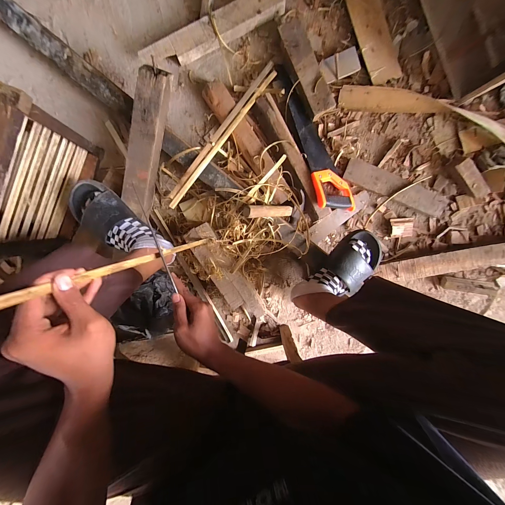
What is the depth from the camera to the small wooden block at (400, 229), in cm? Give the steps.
Opposite edges: (390, 224), (413, 224)
Physical size across the line of sight ≈ 7.2 cm
Size in pixels = 413 - 390 = 23 px
Focal length ≈ 230 px
Depth = focal length × physical size / size in pixels = 230 × 7.2 / 23 = 72.0 cm
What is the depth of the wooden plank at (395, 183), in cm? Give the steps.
Opposite edges: (346, 166), (446, 209)
Physical size across the line of sight ≈ 32.3 cm
Size in pixels = √((446 - 346)² + (209 - 166)²) = 109 px
Depth = focal length × physical size / size in pixels = 230 × 32.3 / 109 = 68.2 cm
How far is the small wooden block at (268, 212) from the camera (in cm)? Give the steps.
Opposite edges: (243, 211), (292, 211)
Physical size across the line of sight ≈ 12.7 cm
Size in pixels = 292 - 243 = 49 px
Depth = focal length × physical size / size in pixels = 230 × 12.7 / 49 = 59.6 cm
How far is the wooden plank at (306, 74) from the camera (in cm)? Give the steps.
Opposite edges: (283, 18), (323, 113)
Physical size across the line of sight ≈ 27.0 cm
Size in pixels = √((323 - 283)² + (113 - 18)²) = 103 px
Depth = focal length × physical size / size in pixels = 230 × 27.0 / 103 = 60.3 cm
